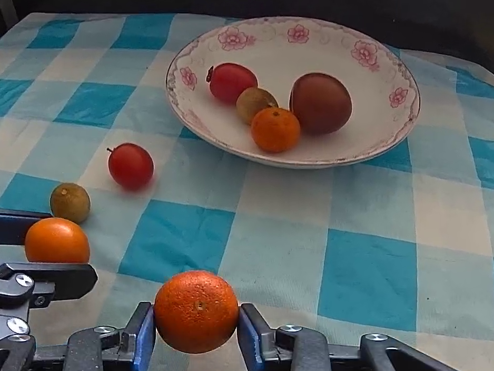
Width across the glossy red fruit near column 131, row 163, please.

About 2.9 cm

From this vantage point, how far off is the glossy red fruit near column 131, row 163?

About 24.0 cm

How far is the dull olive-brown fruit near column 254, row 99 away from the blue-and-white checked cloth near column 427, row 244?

About 14.7 cm

